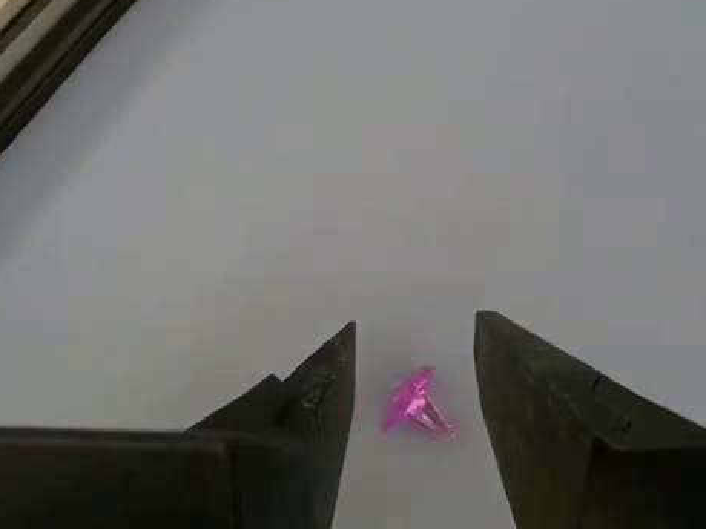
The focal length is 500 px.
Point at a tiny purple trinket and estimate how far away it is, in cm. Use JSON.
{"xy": [412, 407], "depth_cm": 15.3}
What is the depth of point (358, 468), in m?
0.148
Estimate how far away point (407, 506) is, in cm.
14.5
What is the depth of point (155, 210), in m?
0.168
